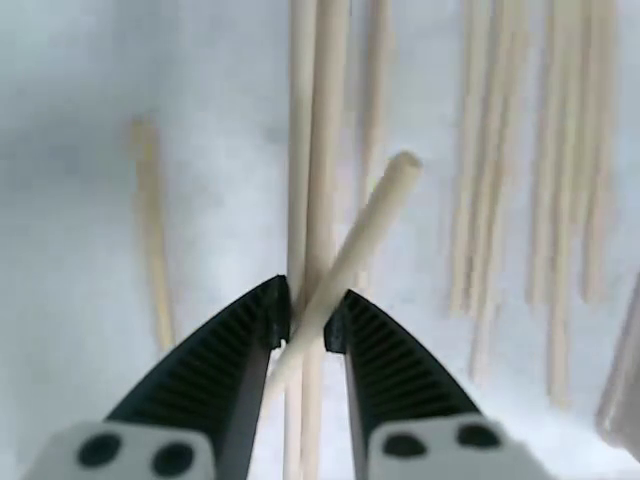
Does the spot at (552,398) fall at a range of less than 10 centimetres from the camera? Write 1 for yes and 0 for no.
0
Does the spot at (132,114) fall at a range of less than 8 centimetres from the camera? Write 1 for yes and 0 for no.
0
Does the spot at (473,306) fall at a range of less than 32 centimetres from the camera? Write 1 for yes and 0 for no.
1
